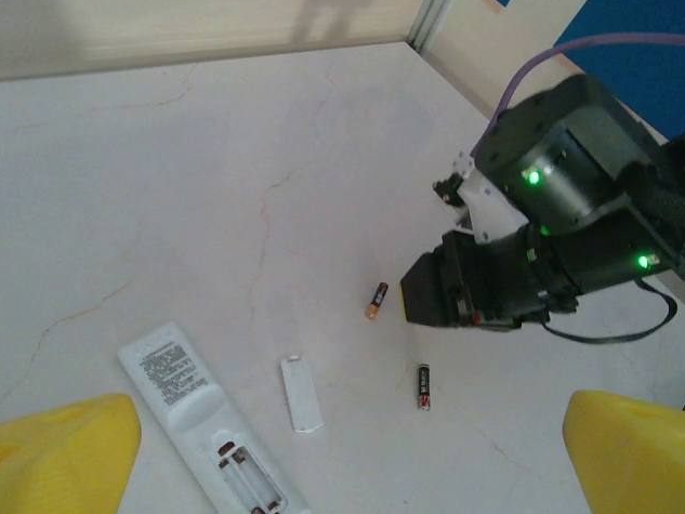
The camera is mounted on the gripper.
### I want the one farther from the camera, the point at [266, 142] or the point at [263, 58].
The point at [263, 58]

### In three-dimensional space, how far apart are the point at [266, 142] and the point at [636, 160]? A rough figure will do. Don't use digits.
Forty centimetres

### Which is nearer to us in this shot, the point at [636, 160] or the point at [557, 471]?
The point at [636, 160]

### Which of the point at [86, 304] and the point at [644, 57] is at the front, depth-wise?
The point at [86, 304]

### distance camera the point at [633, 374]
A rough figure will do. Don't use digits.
Fifty centimetres

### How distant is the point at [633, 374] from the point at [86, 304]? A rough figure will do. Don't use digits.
Fifty-eight centimetres

